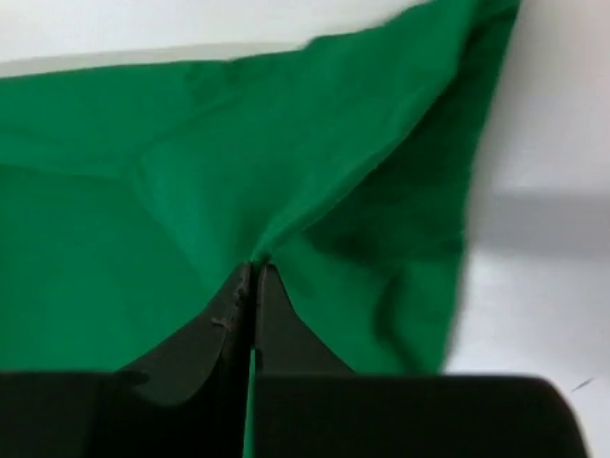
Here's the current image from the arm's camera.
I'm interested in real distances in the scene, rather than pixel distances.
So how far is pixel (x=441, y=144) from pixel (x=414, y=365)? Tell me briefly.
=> ~108 millimeters
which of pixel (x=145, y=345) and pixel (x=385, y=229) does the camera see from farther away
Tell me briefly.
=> Farther: pixel (x=145, y=345)
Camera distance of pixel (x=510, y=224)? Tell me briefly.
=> I'd estimate 255 millimeters.
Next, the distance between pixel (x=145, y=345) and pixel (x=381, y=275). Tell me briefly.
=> That's roughly 188 millimeters.
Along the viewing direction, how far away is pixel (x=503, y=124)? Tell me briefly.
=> Roughly 251 millimeters from the viewpoint.
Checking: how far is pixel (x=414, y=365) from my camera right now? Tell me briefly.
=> Depth: 277 millimeters.
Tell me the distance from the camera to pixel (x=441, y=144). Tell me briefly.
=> The depth is 259 millimeters.
